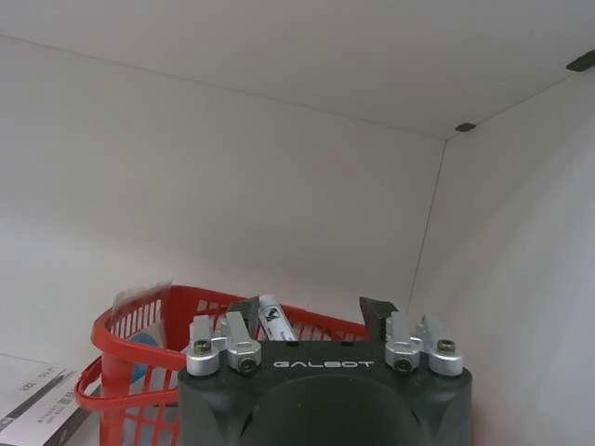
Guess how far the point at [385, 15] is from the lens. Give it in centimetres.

~20.2 centimetres

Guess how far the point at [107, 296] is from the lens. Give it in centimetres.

~38.3 centimetres

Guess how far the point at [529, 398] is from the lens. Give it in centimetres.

~19.5 centimetres

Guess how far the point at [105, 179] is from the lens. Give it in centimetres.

~38.0 centimetres

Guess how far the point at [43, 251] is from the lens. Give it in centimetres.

~38.1 centimetres

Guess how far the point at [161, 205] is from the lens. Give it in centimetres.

~38.2 centimetres

